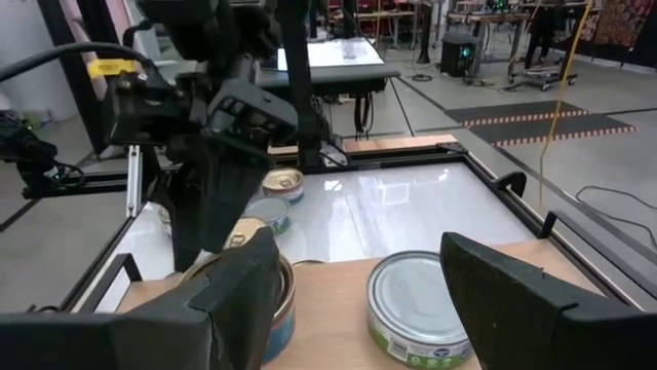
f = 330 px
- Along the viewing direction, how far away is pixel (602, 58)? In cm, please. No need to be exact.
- Depth: 549 cm.
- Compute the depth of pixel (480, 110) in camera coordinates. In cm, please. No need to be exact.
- Roughly 387 cm.
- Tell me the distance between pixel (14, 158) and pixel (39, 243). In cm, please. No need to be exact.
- approx 172 cm
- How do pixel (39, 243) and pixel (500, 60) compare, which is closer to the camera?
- Pixel (39, 243) is closer.
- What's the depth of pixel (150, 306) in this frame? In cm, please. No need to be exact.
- That's 6 cm.
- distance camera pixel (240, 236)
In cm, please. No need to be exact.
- Close to 53 cm.
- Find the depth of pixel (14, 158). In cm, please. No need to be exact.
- Pixel (14, 158) sits about 69 cm away.
